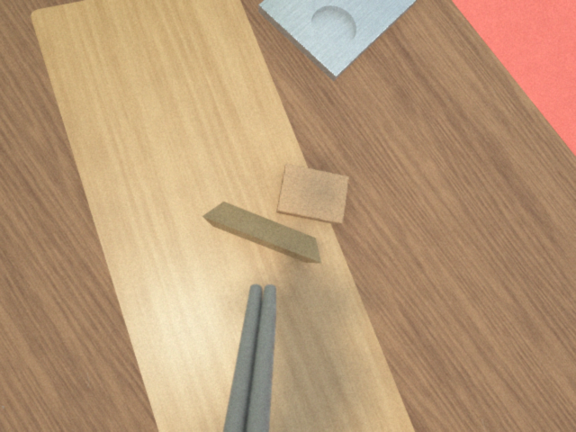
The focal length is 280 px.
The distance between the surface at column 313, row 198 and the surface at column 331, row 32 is 8 in.
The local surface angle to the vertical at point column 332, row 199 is 90°.
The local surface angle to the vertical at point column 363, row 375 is 90°.
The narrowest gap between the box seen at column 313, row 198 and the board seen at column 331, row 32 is 4 in.
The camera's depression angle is 78°.
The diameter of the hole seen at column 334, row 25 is 2 in.
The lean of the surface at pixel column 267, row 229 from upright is 24°.
